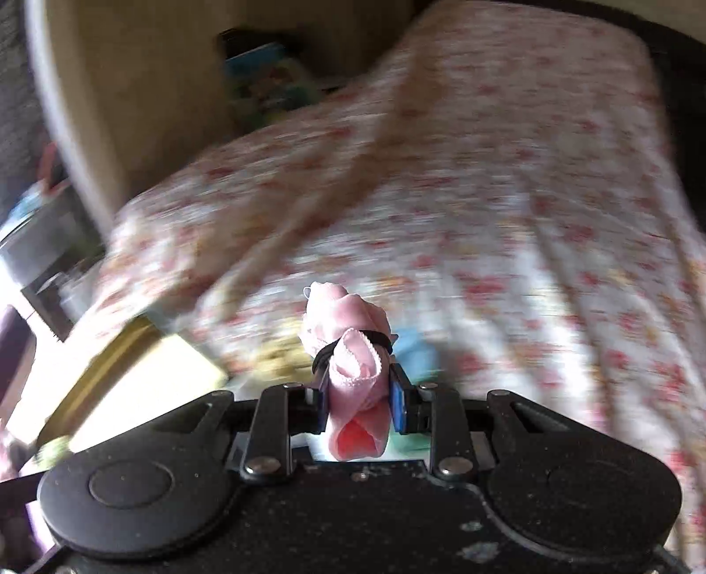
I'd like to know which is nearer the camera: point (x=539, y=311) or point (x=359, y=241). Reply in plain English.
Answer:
Point (x=539, y=311), it seems.
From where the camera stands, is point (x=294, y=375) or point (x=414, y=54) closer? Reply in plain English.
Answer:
That would be point (x=294, y=375).
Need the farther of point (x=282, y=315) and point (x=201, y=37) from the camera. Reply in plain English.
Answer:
Point (x=201, y=37).
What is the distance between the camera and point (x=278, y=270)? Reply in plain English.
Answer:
I'd say 43.6 centimeters.
